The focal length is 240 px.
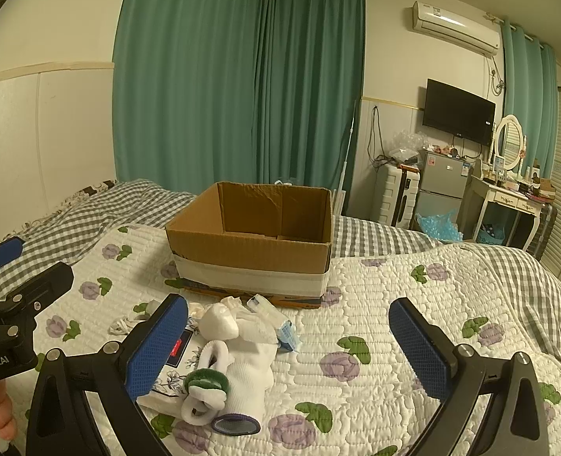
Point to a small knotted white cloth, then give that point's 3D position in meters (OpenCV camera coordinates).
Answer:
(122,324), at (-0.210, 0.127, 0.253)

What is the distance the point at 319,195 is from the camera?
0.428 meters

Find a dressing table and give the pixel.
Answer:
(505,203)

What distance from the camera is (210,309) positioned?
0.215m

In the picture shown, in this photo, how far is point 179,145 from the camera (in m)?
1.187

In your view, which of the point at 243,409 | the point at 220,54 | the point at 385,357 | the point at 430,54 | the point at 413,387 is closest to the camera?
the point at 243,409

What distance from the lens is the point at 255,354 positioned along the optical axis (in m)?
0.218

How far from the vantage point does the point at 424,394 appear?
190mm

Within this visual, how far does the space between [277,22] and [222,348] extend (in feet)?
8.154

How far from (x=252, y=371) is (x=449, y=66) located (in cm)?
245.5

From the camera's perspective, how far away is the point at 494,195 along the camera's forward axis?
1.328 m

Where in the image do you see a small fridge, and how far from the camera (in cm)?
(442, 187), 150.4 cm

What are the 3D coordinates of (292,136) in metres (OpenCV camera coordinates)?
(0.111, -0.845, 2.132)

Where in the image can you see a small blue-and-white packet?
(285, 330)

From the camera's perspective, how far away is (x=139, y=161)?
3.109 feet

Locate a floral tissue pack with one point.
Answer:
[173, 360]

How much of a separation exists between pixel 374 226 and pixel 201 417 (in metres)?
0.483

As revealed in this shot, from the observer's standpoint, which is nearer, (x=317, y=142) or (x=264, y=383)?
(x=264, y=383)

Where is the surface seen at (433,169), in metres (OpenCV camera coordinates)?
(1.117, -0.431, 1.483)

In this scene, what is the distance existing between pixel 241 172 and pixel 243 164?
0.066m

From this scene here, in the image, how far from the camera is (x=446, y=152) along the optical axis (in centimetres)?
153.0

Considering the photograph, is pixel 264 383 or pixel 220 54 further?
pixel 220 54
